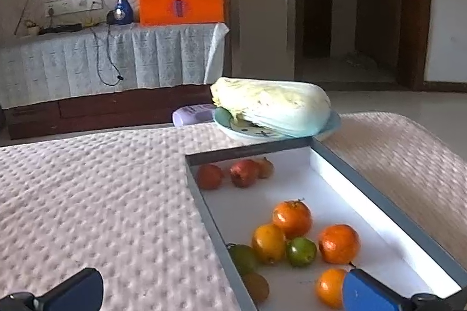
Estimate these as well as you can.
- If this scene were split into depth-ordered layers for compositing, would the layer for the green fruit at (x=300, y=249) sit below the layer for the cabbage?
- No.
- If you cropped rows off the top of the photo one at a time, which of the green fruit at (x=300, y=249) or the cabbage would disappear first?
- The cabbage.
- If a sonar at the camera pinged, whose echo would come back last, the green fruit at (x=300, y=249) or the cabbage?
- The cabbage.
